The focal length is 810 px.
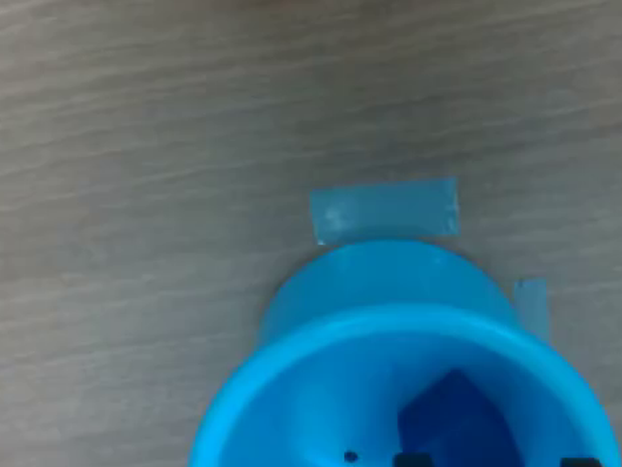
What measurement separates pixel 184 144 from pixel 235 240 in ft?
0.108

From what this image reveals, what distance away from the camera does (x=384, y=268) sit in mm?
212

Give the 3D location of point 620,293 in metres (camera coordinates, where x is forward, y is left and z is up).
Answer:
(0.248, -0.095, -0.018)

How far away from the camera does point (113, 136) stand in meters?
0.240

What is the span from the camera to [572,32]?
0.225 meters

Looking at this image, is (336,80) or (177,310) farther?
(177,310)

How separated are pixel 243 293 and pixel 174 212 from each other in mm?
33

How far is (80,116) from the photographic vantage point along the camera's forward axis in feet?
0.782

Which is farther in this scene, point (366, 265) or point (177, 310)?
point (177, 310)

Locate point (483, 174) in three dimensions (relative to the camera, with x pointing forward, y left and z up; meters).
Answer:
(0.239, -0.051, 0.017)

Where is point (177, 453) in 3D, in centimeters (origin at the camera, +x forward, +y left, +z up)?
(27.3, 4.4, -7.3)

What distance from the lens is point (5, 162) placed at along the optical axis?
0.244 metres

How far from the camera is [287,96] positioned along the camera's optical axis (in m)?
0.234

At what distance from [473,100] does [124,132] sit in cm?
10.2

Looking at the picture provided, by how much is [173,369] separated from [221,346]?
0.018m

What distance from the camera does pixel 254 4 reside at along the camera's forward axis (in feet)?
0.742

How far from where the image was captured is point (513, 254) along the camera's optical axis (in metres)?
0.246

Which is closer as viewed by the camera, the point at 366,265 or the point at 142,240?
the point at 366,265

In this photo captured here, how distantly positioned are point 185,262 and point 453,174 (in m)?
0.086

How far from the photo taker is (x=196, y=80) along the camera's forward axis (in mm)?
234

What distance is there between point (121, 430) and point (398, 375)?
0.093 meters
